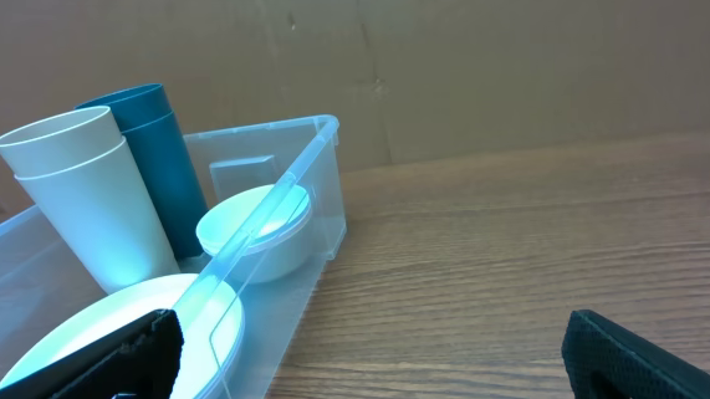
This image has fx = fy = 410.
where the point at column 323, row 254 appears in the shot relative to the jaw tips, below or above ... above
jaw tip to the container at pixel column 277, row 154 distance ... 41 cm
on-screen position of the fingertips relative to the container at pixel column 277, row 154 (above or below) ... below
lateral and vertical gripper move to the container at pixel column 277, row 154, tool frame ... 11 cm left, 10 cm down
